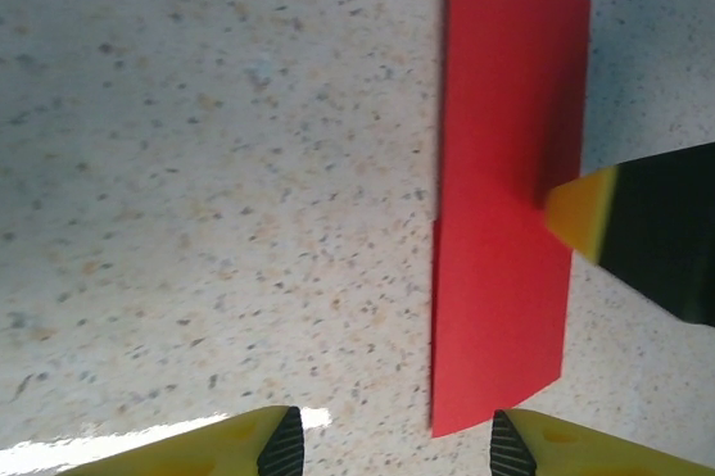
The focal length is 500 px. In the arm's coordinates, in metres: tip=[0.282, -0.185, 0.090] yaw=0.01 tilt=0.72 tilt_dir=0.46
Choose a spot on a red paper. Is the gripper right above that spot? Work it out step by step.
Red paper: at (516, 22)
Where the gripper would land: (238, 318)
Gap right in the image ~ 0.121 m
Gap up in the image ~ 0.105 m
Image right, in the arm's axes = (cos(yaw), sin(yaw)) = (cos(0.01), sin(0.01)) = (1.000, 0.010)
Image up, in the arm's axes = (-sin(yaw), cos(yaw)) = (-0.010, 1.000)
Move = gap right * image right + gap up * image up = 0.121 * (1.000, 0.010) + 0.105 * (-0.010, 1.000) = (0.120, 0.106) m
Target = tip + move = (0.282, -0.185) + (0.120, 0.106) = (0.402, -0.079) m
Length of the move = sqrt(0.120**2 + 0.106**2) = 0.160 m
Lined up (within 0.02 m)? 0.160 >= 0.02, so no
